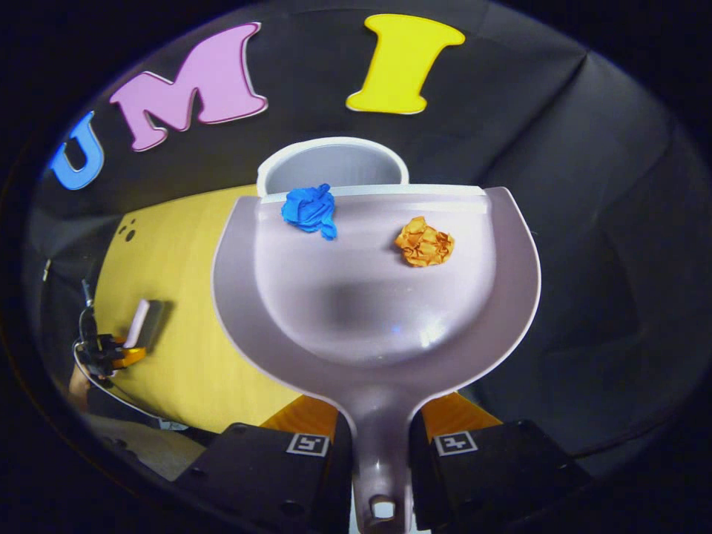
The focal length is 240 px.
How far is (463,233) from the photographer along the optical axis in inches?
6.55

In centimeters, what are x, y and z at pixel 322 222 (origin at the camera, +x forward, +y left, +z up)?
(17.1, 2.5, 3.7)

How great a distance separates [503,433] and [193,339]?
591 mm

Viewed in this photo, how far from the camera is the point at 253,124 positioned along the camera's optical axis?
0.37 meters

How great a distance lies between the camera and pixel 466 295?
0.16m

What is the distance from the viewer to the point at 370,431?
0.09 meters

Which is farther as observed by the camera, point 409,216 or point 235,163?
point 235,163

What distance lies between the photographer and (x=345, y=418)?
0.09 meters

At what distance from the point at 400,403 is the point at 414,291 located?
0.09m

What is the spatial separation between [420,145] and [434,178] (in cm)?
16.8

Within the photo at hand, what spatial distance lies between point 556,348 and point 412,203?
2.496ft

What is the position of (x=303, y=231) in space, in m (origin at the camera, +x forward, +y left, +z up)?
(0.180, 0.041, 0.032)

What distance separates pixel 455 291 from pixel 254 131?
50.3 centimetres

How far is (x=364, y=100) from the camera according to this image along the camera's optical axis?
344mm

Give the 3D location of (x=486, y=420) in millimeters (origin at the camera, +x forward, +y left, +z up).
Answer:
(71, -55, -77)

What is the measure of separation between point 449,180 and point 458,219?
1.942 ft

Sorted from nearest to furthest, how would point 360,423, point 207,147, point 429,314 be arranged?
point 360,423
point 429,314
point 207,147

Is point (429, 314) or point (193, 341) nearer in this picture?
point (429, 314)

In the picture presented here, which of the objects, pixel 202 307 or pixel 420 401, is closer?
pixel 420 401

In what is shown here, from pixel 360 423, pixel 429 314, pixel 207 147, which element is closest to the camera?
pixel 360 423

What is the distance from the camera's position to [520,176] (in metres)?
0.49

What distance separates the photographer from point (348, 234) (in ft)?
0.57

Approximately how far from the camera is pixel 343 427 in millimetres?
82
